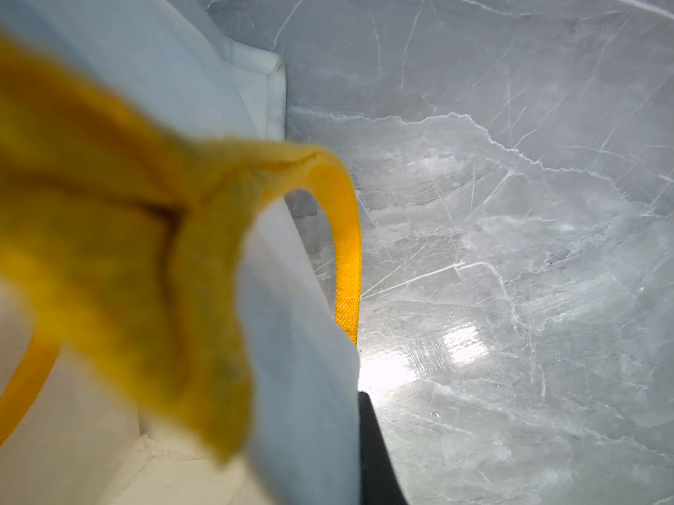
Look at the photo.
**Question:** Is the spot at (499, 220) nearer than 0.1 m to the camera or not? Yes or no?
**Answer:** no

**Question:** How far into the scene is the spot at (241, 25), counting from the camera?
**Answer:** 21.0 cm

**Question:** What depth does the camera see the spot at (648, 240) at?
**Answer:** 20.3 cm

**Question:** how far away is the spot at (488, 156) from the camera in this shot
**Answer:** 20.6 cm

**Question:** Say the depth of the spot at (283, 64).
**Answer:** 21.0 cm

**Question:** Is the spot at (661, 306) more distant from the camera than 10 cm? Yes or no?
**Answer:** yes

